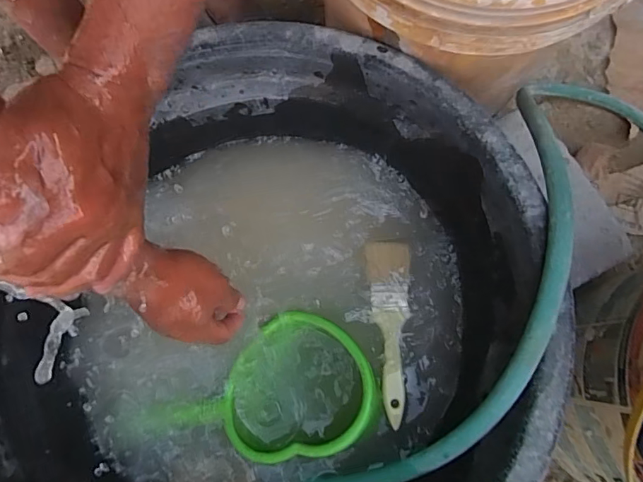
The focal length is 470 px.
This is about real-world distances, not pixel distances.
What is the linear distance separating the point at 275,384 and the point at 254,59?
33.5 centimetres

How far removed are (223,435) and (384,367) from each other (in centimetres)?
17.8

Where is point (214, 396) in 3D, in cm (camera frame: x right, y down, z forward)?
(-11.1, 16.1, 48.5)

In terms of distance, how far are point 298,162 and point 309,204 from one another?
0.182ft

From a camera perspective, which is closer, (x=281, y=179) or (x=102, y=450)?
(x=102, y=450)

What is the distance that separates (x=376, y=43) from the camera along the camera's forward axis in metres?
0.441

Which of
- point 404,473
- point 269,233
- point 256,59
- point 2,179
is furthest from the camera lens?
point 269,233

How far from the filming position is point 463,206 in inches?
18.89

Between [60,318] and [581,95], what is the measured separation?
0.739 meters

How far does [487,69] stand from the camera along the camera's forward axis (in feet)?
1.487

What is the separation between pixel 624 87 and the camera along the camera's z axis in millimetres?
712

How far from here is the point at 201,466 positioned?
0.468 meters

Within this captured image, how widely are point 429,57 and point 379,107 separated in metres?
0.071

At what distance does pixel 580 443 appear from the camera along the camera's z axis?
486mm

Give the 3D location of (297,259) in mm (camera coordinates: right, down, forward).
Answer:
(-27, 21, 526)

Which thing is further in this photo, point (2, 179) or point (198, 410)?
point (198, 410)

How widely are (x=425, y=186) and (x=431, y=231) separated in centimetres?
5.1

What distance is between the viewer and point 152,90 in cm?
28.8

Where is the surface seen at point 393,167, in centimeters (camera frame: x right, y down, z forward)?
(8.2, -8.5, 53.8)

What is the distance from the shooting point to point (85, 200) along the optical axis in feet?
0.852

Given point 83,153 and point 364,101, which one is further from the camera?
point 364,101

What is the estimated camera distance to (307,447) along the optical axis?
1.424ft

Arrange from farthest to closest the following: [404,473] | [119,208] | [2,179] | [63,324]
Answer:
1. [404,473]
2. [63,324]
3. [119,208]
4. [2,179]
